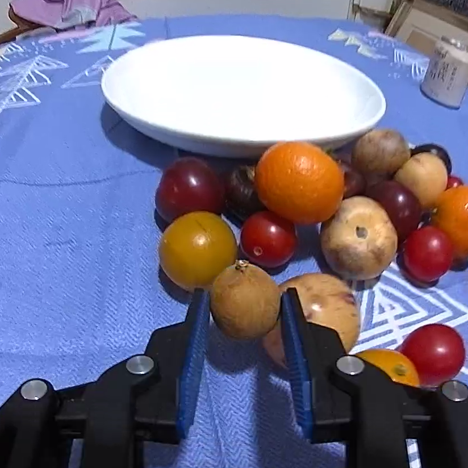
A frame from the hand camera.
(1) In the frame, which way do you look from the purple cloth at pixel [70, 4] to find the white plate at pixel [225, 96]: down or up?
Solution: down
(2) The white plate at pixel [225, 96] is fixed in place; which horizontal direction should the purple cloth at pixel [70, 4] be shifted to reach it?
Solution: right
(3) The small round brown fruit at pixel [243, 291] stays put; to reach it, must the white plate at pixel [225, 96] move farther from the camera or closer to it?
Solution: closer
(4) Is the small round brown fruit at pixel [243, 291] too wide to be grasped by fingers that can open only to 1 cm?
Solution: yep
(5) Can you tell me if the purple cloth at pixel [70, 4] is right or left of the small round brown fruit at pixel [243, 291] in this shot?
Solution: left
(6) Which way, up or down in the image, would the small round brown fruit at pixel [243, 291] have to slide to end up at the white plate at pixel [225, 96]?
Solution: up
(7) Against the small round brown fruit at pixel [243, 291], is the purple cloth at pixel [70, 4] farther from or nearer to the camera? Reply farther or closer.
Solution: farther
